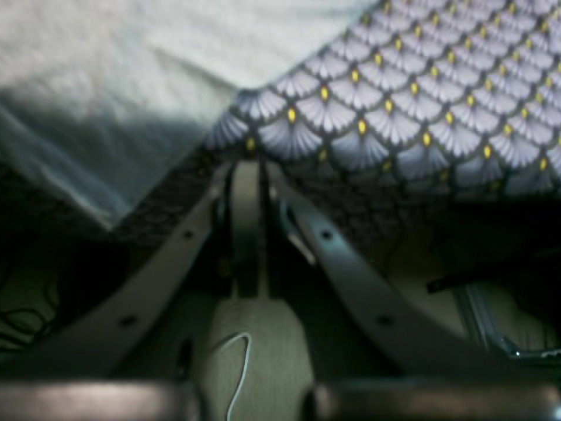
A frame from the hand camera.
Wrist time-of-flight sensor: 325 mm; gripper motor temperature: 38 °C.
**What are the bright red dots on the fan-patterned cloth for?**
The dots are yellow, not red; they look decorative.

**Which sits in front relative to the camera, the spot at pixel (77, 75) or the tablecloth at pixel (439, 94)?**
The spot at pixel (77, 75)

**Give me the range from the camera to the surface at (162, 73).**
About 15.0 cm

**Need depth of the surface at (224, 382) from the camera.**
About 74.1 cm

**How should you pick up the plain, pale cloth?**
Pinch an edge and lift gently.

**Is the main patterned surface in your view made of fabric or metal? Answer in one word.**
Fabric

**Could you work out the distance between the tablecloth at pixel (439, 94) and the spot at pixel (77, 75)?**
About 20.1 cm

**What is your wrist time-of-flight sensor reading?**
My wrist time-of-flight sensor reads 325 mm.

